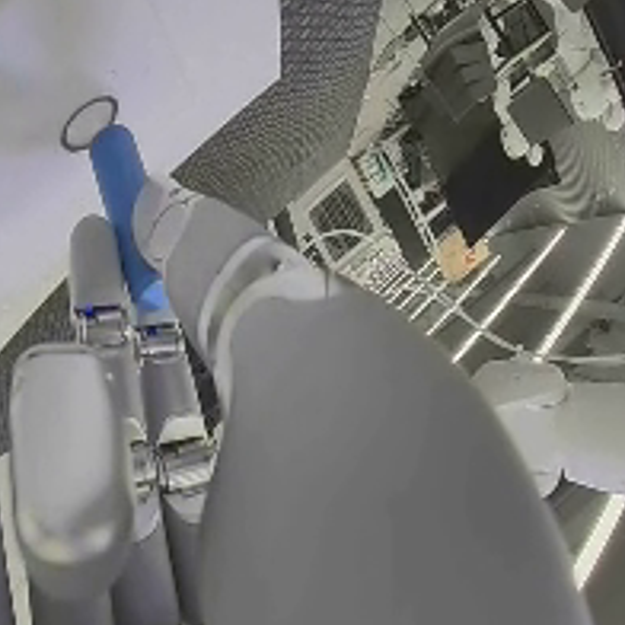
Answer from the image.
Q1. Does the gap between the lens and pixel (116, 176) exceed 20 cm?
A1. no

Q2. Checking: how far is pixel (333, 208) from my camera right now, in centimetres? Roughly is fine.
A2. 279 cm

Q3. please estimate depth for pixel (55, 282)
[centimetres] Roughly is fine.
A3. 21 cm

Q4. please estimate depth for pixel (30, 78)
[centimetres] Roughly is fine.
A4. 10 cm

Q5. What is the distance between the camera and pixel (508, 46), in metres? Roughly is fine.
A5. 2.33 m

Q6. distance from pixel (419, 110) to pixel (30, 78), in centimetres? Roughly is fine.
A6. 313 cm

